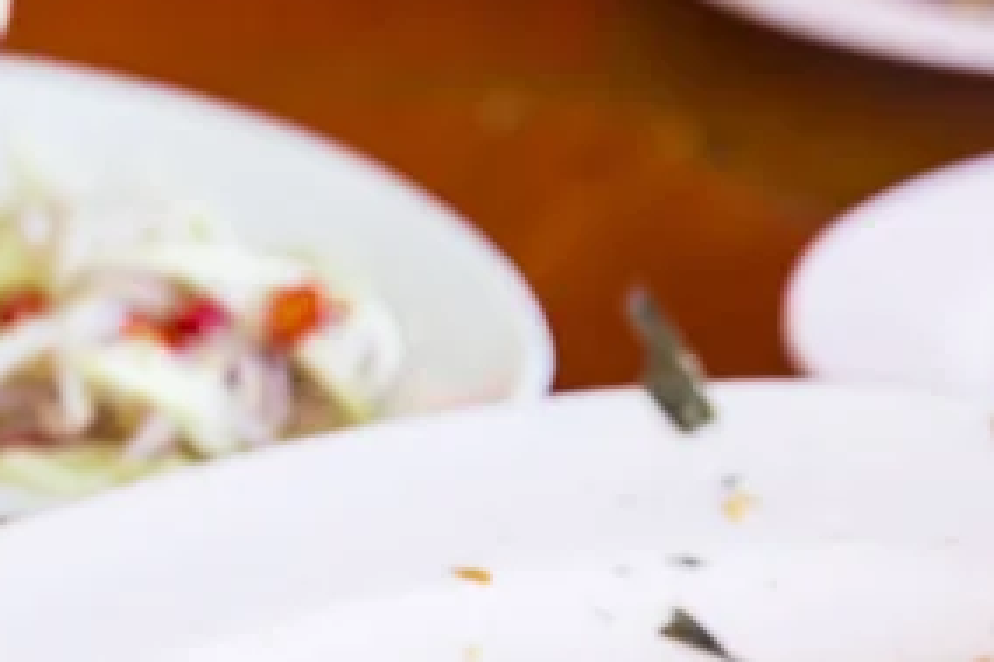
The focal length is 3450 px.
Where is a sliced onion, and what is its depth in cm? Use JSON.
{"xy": [12, 362], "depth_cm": 57.2}
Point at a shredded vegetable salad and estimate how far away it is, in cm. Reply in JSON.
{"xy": [5, 331], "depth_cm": 58.4}
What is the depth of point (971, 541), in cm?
50.5
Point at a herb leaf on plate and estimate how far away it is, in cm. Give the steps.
Pixel: (670, 366)
Opposite edges: (635, 288), (698, 429)
Size in pixels = √((698 − 635)² + (429 − 288)²) = 154 px
Real size ≈ 2.3 cm
Depth = focal length × real size ÷ size in pixels = 3450 × 2.3 ÷ 154 = 51.5 cm
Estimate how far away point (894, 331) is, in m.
0.576
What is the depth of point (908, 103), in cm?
67.2
